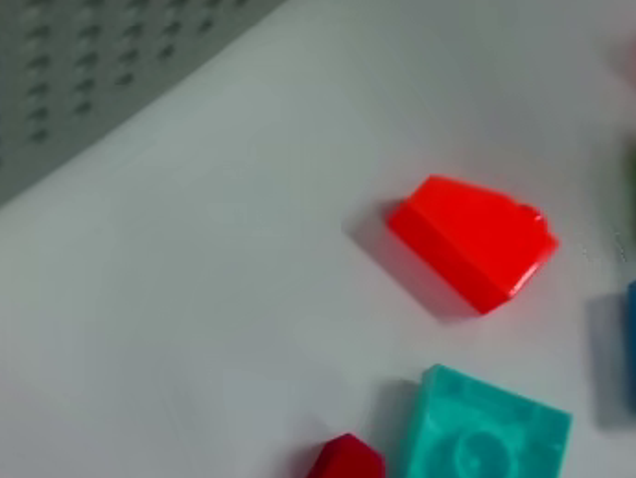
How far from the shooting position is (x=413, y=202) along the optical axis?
0.251 m

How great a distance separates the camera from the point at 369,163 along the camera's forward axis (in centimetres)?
26.7

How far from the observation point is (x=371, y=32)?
278 mm

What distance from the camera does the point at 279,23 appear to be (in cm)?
27.3

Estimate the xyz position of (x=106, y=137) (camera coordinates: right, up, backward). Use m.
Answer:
(-0.048, 0.023, -0.253)

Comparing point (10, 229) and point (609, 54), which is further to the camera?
point (609, 54)

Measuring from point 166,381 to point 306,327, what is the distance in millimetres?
34

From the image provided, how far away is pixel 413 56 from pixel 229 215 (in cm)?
6.3

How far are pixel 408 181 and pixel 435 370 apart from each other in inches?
1.89

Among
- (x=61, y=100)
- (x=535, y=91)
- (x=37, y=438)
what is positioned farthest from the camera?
(x=535, y=91)

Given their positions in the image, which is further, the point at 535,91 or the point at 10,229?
the point at 535,91

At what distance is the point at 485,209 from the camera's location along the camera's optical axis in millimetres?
255

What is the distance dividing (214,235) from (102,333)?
0.034 metres

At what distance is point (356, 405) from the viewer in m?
0.248

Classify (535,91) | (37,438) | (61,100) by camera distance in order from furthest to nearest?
(535,91), (37,438), (61,100)

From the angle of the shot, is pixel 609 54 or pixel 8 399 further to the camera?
pixel 609 54

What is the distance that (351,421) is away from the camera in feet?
0.809

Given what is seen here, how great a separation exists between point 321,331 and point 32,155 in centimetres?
7.7

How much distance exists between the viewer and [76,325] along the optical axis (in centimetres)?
23.7

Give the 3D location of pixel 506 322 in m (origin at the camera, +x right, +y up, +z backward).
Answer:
(0.043, -0.019, -0.263)

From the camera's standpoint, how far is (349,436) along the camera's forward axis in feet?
0.769

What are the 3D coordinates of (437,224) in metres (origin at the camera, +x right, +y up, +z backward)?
(0.026, 0.003, -0.251)

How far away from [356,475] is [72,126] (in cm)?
9.1
